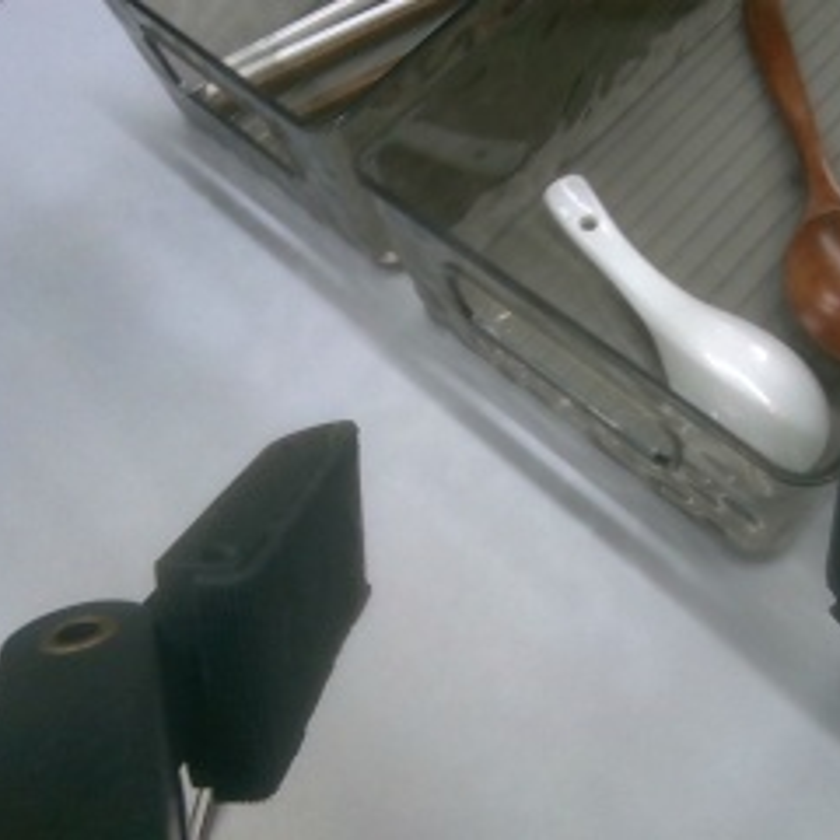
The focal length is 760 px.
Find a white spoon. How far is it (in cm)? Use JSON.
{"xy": [736, 372], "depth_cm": 23.2}
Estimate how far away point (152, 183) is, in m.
0.327
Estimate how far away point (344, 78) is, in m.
0.332
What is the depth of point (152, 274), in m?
0.306
